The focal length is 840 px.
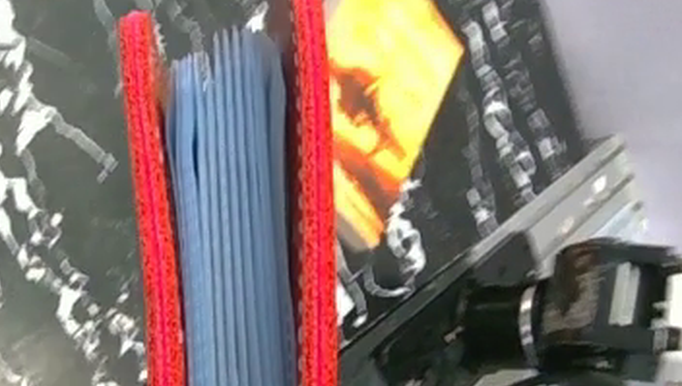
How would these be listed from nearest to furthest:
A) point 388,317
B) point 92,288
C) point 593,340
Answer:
point 92,288
point 593,340
point 388,317

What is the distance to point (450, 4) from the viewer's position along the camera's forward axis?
656 millimetres

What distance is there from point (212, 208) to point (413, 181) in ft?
1.658

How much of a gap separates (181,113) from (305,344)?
0.030 meters

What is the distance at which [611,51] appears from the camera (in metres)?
0.773

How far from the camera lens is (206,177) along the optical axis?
93 mm

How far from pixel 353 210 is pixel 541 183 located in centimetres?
25.6

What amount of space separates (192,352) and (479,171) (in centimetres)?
57.9

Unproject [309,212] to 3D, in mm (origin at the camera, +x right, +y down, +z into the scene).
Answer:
(-4, 2, 89)

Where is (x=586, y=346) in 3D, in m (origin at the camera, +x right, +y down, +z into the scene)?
(0.143, 0.091, 0.504)

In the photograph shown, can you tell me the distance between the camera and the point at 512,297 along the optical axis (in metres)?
0.567

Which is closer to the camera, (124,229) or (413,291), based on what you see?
(124,229)

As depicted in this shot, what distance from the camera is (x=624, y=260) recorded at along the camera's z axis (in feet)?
1.679

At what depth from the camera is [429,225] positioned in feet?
1.967

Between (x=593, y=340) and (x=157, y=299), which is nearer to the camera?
(x=157, y=299)

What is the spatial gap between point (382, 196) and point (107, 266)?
195 millimetres

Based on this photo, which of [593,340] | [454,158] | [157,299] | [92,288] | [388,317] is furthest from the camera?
[454,158]

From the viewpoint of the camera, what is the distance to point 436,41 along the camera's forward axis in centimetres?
60.1

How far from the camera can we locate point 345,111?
520mm

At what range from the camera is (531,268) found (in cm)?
67.9

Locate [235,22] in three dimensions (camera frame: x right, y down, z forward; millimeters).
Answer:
(-62, -98, 493)

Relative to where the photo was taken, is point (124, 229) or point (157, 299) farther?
point (124, 229)
